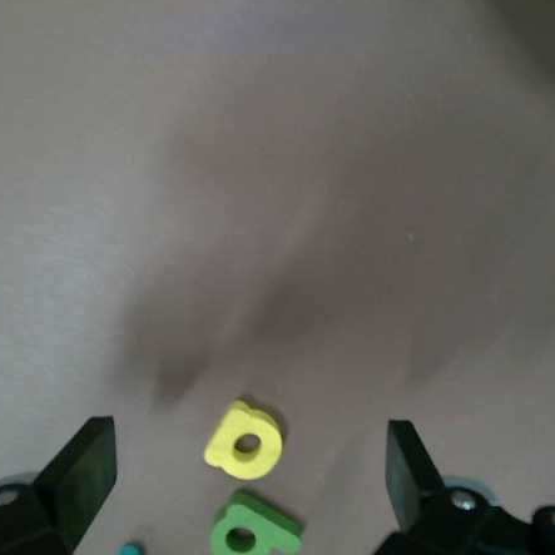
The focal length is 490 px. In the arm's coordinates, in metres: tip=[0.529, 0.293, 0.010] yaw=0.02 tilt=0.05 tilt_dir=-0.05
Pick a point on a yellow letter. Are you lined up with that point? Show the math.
Yellow letter: at (246, 440)
Where the gripper would land: (255, 416)
Error right in the picture ~ -0.004 m
Error up in the picture ~ -0.012 m
Picture right, in the arm's axes = (cos(yaw), sin(yaw)) = (cos(0.02), sin(0.02)) = (1.000, 0.020)
Picture up, in the arm's axes = (-sin(yaw), cos(yaw)) = (-0.020, 1.000)
Move = error right * picture right + error up * picture up = -0.004 * (1.000, 0.020) + (-0.012) * (-0.020, 1.000) = (-0.004, -0.012) m
Goal = tip + move = (0.529, 0.293) + (-0.004, -0.012) = (0.525, 0.281) m
Length of the move = sqrt((-0.004)**2 + (-0.012)**2) = 0.013 m
Lined up (within 0.02 m)? 0.013 < 0.02, so yes
